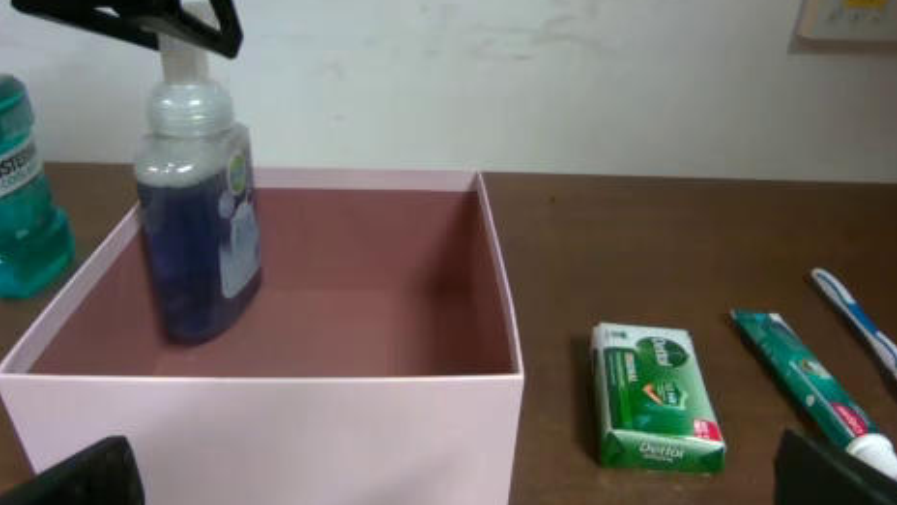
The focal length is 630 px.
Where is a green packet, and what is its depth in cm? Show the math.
Location: (654, 411)
Opposite edges: (598, 403), (706, 393)
Size in pixels = √((706 - 598)² + (403 - 393)²) = 108 px
Physical size ≈ 5.6 cm
Depth = focal length × physical size / size in pixels = 630 × 5.6 / 108 = 32.7 cm
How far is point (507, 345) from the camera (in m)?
0.261
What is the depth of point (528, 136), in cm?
61.3
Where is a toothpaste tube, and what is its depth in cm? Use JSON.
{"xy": [836, 411], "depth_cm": 32.0}
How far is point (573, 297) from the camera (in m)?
0.442
